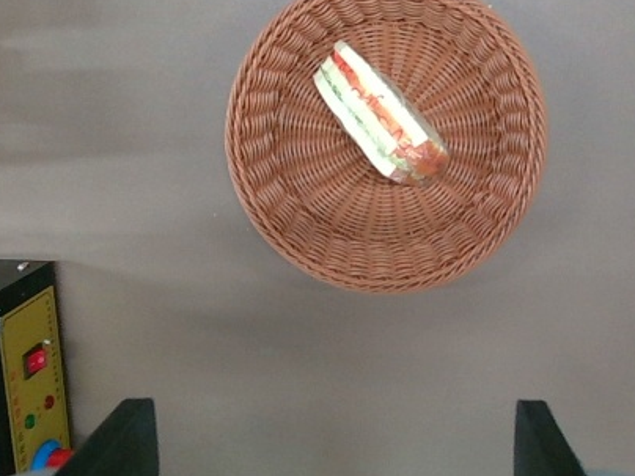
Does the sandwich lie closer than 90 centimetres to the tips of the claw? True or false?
true
